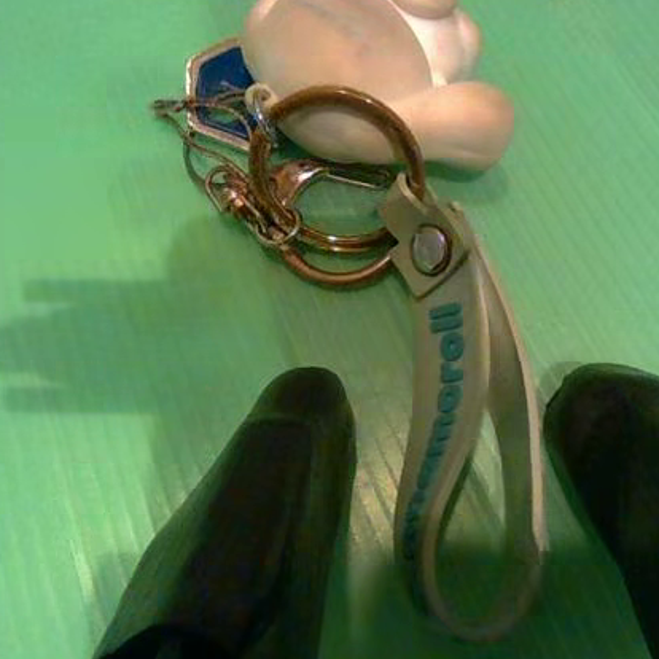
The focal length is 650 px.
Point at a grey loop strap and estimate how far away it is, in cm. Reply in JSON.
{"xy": [470, 352], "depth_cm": 9.5}
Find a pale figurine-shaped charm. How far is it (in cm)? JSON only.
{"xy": [400, 42], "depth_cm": 11.5}
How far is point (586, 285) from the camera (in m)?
0.120
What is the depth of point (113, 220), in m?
0.120
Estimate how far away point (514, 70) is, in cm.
14.0
